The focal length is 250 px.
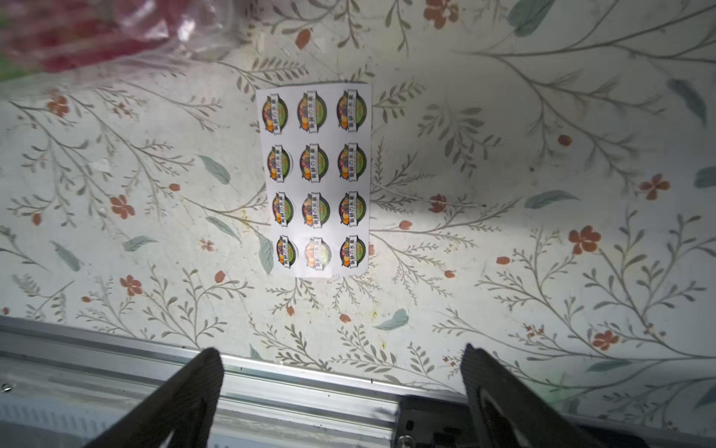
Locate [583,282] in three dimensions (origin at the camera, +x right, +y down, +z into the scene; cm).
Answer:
(16.2, 4.0, 17.2)

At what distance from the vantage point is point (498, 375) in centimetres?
7.6

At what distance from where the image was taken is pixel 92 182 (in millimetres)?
188

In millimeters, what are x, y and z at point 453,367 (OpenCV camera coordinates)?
(85, 110, 200)

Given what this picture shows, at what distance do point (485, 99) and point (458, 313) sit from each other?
0.451ft

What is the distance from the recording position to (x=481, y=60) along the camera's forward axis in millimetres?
144

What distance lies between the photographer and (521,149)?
0.506 ft

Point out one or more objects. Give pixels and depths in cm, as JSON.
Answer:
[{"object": "metal rail", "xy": [271, 380], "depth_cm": 22.2}, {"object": "white sticker sheet", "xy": [316, 180], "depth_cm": 17.1}]

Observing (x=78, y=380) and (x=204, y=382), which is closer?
(x=204, y=382)

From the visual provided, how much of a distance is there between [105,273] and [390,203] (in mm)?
240

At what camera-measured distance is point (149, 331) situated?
0.221 metres

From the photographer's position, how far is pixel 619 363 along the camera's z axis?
18.4cm

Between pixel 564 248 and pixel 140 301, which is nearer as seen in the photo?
pixel 564 248

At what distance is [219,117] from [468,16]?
0.161m

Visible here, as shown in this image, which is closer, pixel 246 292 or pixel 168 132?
pixel 168 132

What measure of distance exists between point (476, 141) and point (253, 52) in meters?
0.147

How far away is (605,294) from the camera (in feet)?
0.565

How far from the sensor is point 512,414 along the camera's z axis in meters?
0.070
